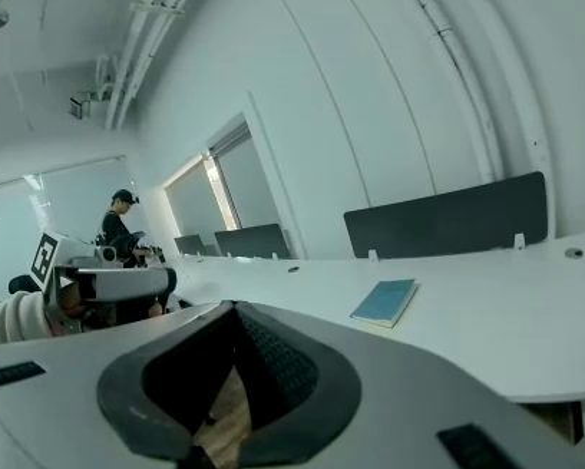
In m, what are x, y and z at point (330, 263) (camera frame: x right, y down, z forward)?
(0.200, 0.151, 1.184)

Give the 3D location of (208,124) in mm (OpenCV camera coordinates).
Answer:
(-628, -858, 1451)

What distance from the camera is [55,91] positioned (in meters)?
1.343

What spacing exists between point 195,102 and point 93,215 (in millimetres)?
2016

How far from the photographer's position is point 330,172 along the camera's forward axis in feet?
3.636

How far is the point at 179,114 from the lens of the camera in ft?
5.313

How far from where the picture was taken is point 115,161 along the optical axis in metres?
2.154

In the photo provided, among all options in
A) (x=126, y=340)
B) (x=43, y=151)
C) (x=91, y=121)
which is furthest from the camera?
(x=91, y=121)

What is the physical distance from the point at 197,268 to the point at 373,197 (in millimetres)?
1486

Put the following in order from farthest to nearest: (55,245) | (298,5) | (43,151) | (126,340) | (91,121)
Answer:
(91,121) > (43,151) > (298,5) > (55,245) > (126,340)

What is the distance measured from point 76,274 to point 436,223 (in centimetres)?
101.3

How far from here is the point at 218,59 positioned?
1.147m

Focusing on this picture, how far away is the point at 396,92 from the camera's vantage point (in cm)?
78.5

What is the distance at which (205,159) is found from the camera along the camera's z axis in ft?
6.111

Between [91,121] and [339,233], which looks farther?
[91,121]

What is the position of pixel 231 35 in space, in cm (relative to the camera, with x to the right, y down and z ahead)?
(-32.6, -129.0, 101.4)

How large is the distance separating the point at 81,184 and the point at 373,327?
3214 mm

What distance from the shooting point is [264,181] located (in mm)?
1589

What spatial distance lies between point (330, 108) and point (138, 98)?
270.7cm

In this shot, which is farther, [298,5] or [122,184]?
[122,184]

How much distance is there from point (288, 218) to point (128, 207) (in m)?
1.557

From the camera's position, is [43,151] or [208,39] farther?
[43,151]

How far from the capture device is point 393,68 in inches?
29.18
